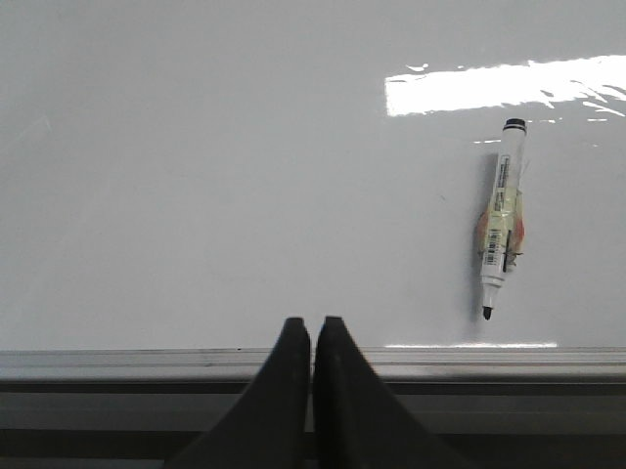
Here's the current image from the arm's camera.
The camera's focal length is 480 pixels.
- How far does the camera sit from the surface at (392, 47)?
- I'd estimate 38.4 cm.
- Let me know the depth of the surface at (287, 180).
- Looks like 35.5 cm.
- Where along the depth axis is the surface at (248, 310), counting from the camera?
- Around 32.7 cm.
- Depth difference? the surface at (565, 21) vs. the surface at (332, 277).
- 5.2 cm behind.
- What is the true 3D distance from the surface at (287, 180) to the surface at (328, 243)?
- About 5.7 cm, straight-line.
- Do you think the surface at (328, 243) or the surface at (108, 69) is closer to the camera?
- The surface at (328, 243) sits closer.
